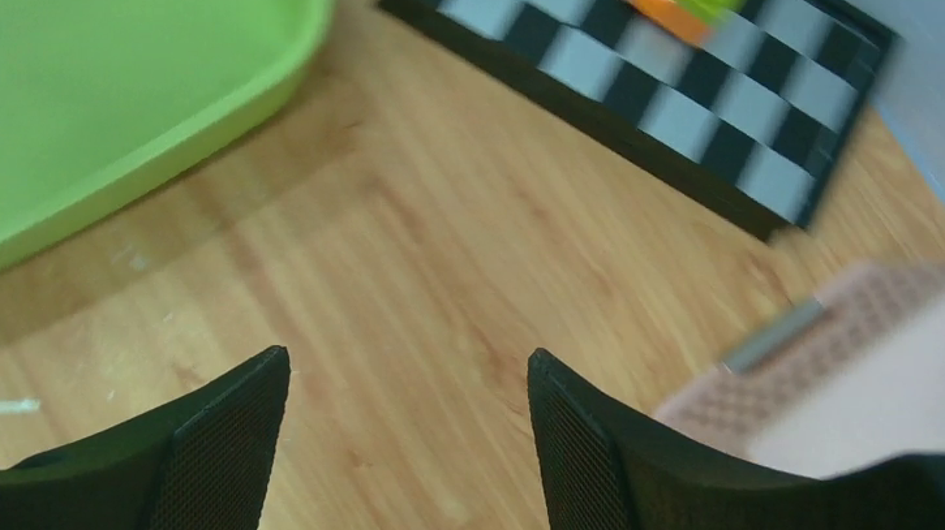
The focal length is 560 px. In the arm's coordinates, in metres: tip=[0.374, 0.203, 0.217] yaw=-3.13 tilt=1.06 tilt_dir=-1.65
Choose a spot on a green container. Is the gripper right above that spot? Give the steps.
Green container: at (67, 87)
Spot straight below the gripper: (369, 382)
Offset right in the picture ~ -0.192 m
Offset up in the picture ~ 0.180 m
Picture right, in the arm's axes = (cos(yaw), sin(yaw)) = (cos(-3.13), sin(-3.13)) = (-1.000, -0.012)
Picture up, in the arm's axes = (-sin(yaw), cos(yaw)) = (0.012, -1.000)
Move = offset right * picture right + offset up * picture up = -0.192 * (-1.000, -0.012) + 0.180 * (0.012, -1.000) = (0.194, -0.178) m
Goal = tip + move = (0.374, 0.203) + (0.194, -0.178) = (0.568, 0.025) m
Length of the move = sqrt(0.194**2 + (-0.178)**2) = 0.263 m
Lined up (within 0.02 m)? 0.263 >= 0.02, so no
